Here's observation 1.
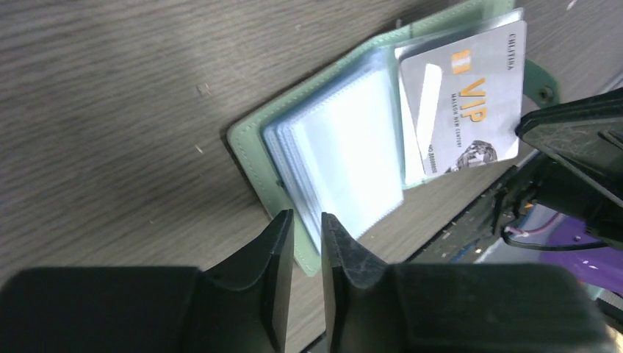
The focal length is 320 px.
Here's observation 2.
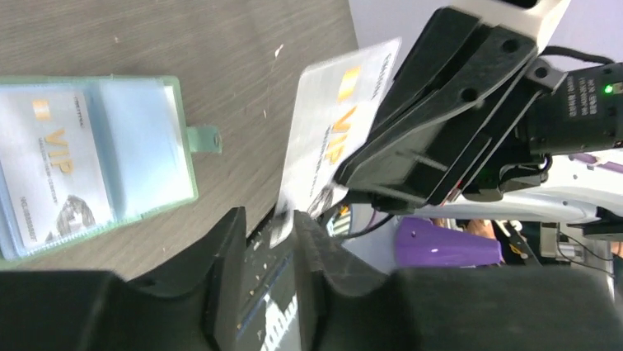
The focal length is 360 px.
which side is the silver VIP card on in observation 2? left
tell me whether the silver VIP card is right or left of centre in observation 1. right
